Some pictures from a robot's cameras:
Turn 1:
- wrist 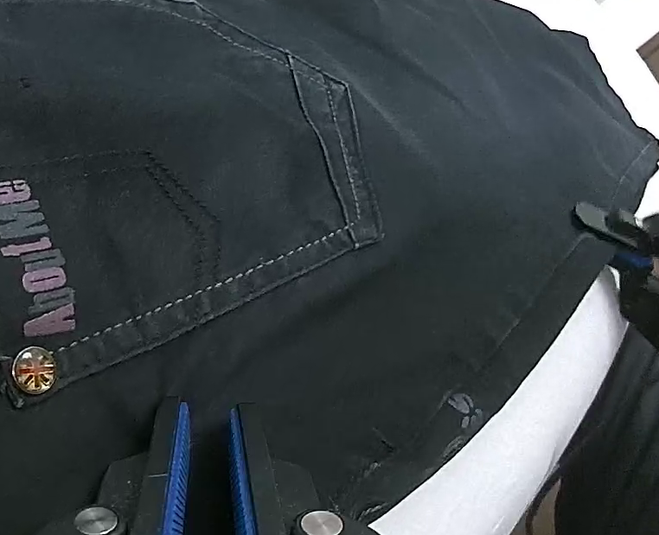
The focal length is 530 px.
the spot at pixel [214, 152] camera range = 15.6 cm.
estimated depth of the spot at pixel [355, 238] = 18.0 cm.
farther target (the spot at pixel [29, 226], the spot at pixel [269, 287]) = The spot at pixel [269, 287].
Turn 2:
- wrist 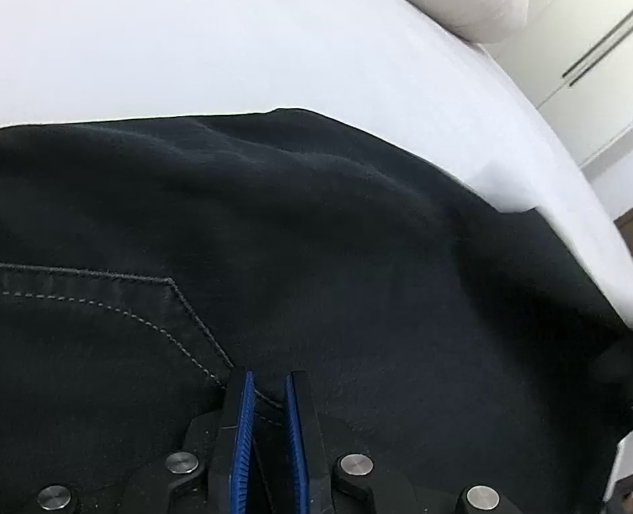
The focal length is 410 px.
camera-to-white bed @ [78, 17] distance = 16.1 cm.
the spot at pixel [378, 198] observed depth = 17.8 cm.
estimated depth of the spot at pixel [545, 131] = 99.8 cm.
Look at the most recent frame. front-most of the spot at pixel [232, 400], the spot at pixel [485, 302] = The spot at pixel [232, 400].
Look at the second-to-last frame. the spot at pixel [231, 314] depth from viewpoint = 14.3 cm.
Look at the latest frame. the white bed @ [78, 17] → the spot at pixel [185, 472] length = 21.7 cm.
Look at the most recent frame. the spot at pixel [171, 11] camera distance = 21.2 cm.
